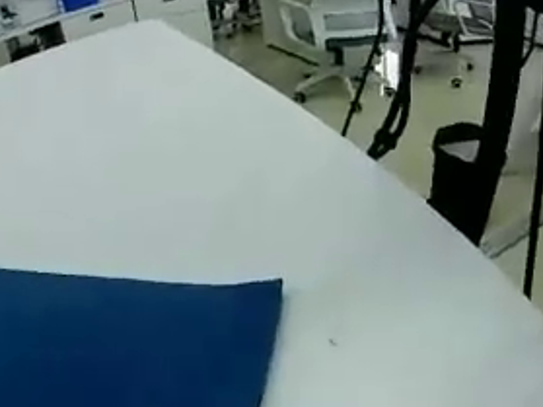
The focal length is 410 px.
In this image, the depth of pixel (16, 28) is roughly 1760 mm.
The direct distance between pixel (481, 16) and pixel (16, 28) works out to 3178 mm.
The camera is separated from pixel (187, 119) by 330 mm.
Of the two, pixel (481, 16) and pixel (152, 14), the farther is pixel (481, 16).
Of pixel (139, 224) and pixel (100, 102), the one nearer the lens is pixel (139, 224).
The depth of pixel (59, 289) is 178 mm.
